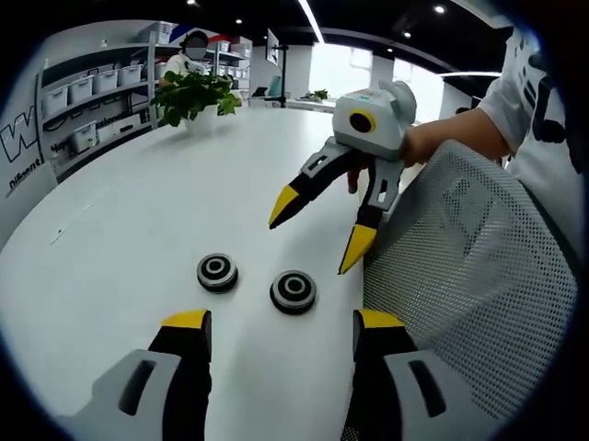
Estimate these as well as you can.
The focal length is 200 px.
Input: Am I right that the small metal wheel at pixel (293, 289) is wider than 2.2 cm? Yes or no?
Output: yes
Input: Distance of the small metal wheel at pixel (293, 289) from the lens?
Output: around 17 cm
